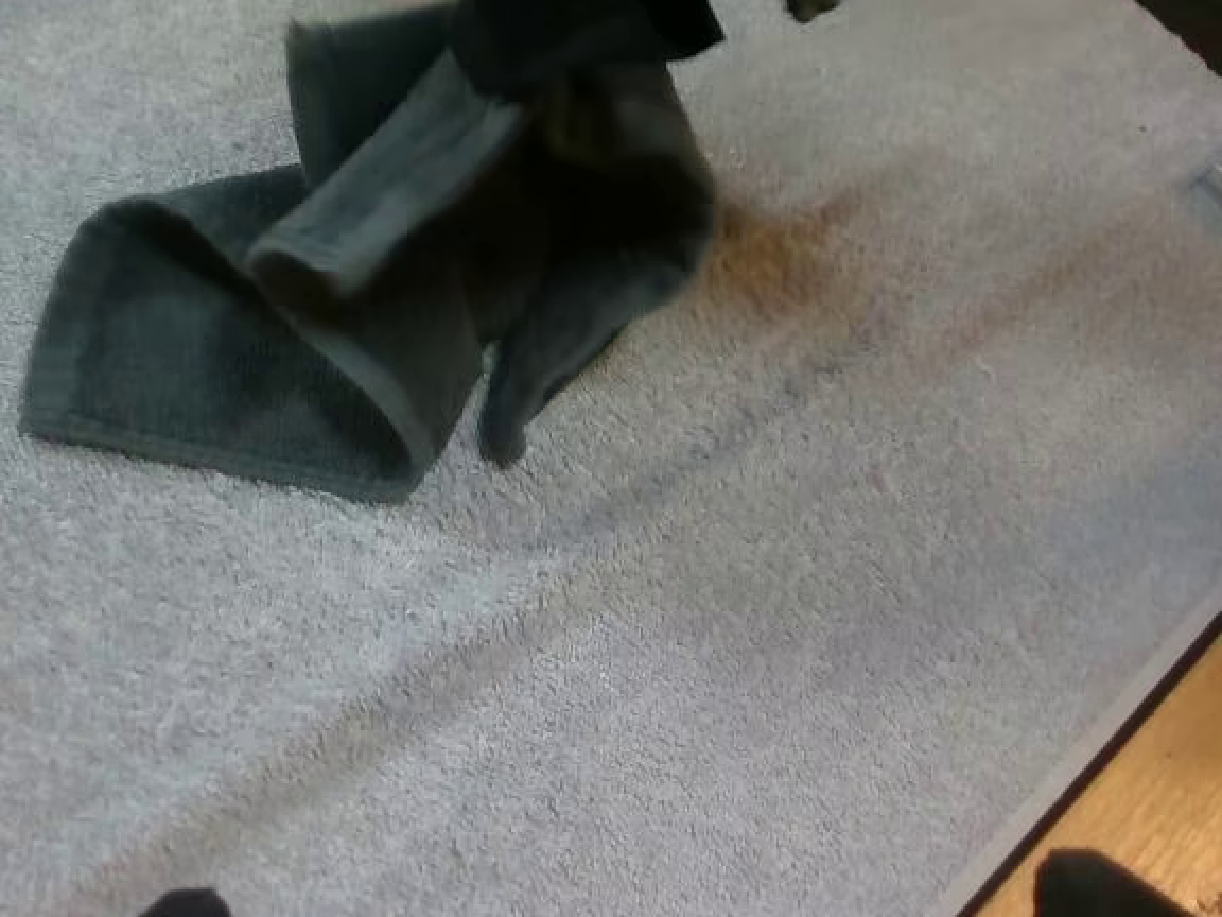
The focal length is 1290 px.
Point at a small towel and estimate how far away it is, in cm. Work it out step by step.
Position in the image: (291, 323)
Opposite edges: (125, 198), (665, 302)
Size in the image = sqrt((665 - 125)^2 + (302 - 198)^2) = 550 px
True size ≈ 16.6 cm
Distance from the camera = focal length * true size / size in the image = 1290 * 16.6 / 550 = 38.9 cm
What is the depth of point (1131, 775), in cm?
39.5
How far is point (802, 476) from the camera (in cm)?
41.4
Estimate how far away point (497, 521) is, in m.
0.378
